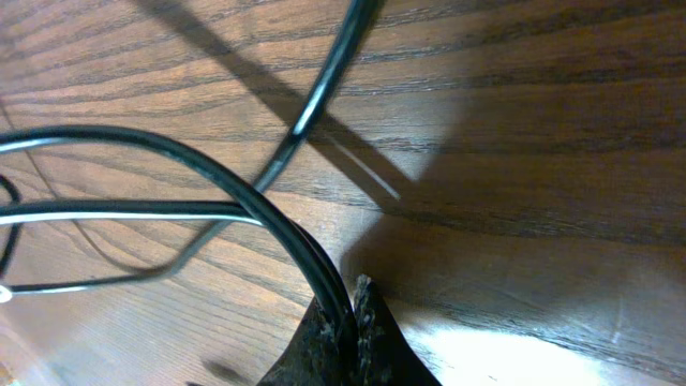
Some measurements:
Along the camera's viewing axis, the spot at pixel (x=390, y=85) is 0.071 meters out.
Along the camera's viewing axis, the spot at pixel (x=525, y=337) is 0.077 meters out.
A string stretched from the spot at pixel (x=373, y=95) to the spot at pixel (x=300, y=104) would measure 0.020 meters.
The segment joining the spot at pixel (x=502, y=265) and the spot at pixel (x=245, y=115) has a length of 0.073 meters.
The 3D distance between the spot at pixel (x=344, y=260) and the spot at pixel (x=525, y=337) comes to 0.046 meters.
In this photo, of the spot at pixel (x=245, y=115) and the spot at pixel (x=502, y=265), the more distant one is the spot at pixel (x=245, y=115).
Along the camera's viewing axis, the spot at pixel (x=373, y=95) is 0.073 meters out.
